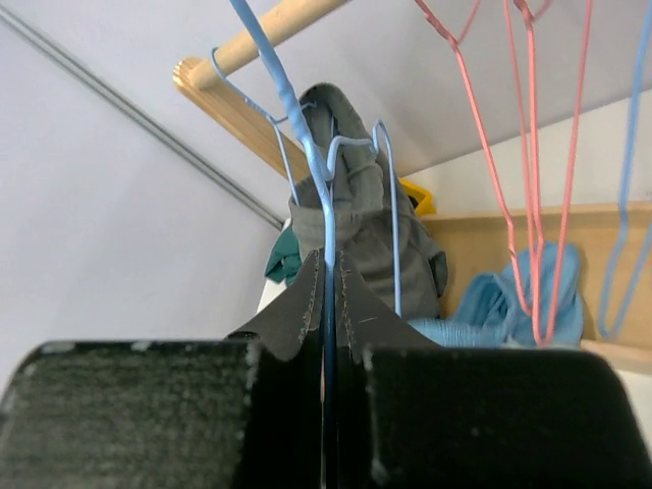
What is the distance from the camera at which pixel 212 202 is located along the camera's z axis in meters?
1.152

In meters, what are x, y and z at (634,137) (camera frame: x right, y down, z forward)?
(0.539, -0.188, 0.688)

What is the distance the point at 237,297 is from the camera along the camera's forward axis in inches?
44.80

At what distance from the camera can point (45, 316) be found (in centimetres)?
77.1

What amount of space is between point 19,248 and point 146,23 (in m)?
0.504

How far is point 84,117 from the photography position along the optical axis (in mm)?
924

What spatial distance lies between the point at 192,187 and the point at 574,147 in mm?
929

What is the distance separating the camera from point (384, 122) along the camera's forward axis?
844 mm

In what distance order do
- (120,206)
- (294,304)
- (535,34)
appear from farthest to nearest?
(120,206), (535,34), (294,304)

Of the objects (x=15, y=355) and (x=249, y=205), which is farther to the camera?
(x=249, y=205)

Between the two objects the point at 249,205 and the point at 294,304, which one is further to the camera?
the point at 249,205

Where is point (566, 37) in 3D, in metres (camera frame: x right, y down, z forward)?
(0.392, -0.340, 0.642)

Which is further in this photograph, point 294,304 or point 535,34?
point 535,34

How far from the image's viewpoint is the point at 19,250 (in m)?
0.767

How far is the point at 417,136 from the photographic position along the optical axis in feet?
2.815

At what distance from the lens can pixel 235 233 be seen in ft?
3.890

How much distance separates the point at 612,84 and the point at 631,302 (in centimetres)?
39.6

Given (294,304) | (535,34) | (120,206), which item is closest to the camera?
(294,304)

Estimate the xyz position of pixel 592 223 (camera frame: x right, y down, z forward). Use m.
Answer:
(0.434, -0.033, 0.643)

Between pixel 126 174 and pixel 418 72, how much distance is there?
0.724 metres

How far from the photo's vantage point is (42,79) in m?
0.875

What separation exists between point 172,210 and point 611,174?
984mm

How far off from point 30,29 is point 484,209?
39.92 inches
